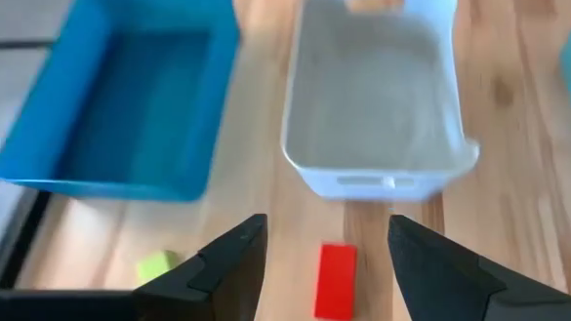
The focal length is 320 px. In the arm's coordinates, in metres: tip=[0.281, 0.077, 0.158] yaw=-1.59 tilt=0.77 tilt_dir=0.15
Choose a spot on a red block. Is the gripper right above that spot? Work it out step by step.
Red block: pixel (336, 280)
Spot straight below the gripper: (350, 277)
Error right in the picture ≈ -0.011 m
Error up in the picture ≈ -0.002 m
Picture right, in the arm's axes = (cos(yaw), sin(yaw)) = (cos(-1.59), sin(-1.59)) = (-0.019, -1.000)
Picture up, in the arm's axes = (-sin(yaw), cos(yaw)) = (1.000, -0.019)
Move = error right × picture right + error up × picture up = -0.011 × (-0.019, -1.000) + (-0.002) × (1.000, -0.019) = (-0.002, 0.011) m
New position = tip + move = (0.281, 0.077) + (-0.002, 0.011) = (0.279, 0.088) m
Distance to move = √((-0.002)² + 0.011²) = 0.011 m
Lined up (within 0.02 m)? 0.011 < 0.02, so yes
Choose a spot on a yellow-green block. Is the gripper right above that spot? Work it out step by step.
Yellow-green block: pixel (158, 265)
Spot straight below the gripper: (350, 277)
Error right in the picture ≈ -0.171 m
Error up in the picture ≈ 0.012 m
Picture right, in the arm's axes = (cos(yaw), sin(yaw)) = (cos(-1.59), sin(-1.59)) = (-0.019, -1.000)
Picture up, in the arm's axes = (-sin(yaw), cos(yaw)) = (1.000, -0.019)
Move = error right × picture right + error up × picture up = -0.171 × (-0.019, -1.000) + 0.012 × (1.000, -0.019) = (0.015, 0.171) m
New position = tip + move = (0.281, 0.077) + (0.015, 0.171) = (0.296, 0.248) m
Distance to move = √(0.015² + 0.171²) = 0.172 m
Lined up (within 0.02 m)? 0.172 ≥ 0.02, so no
